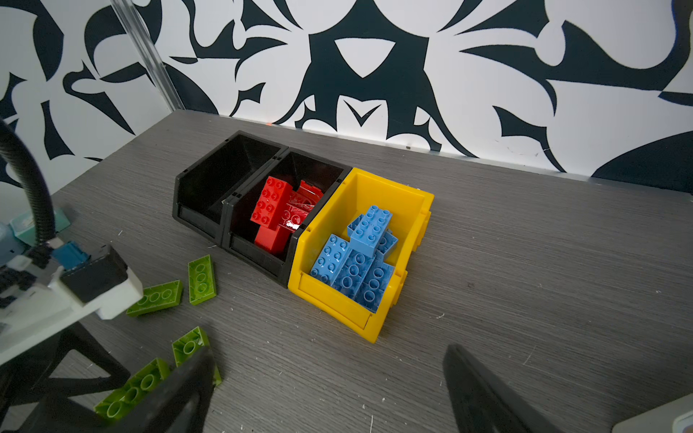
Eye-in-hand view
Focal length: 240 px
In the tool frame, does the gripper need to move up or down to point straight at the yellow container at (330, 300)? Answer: down
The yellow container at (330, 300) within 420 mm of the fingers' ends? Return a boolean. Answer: true
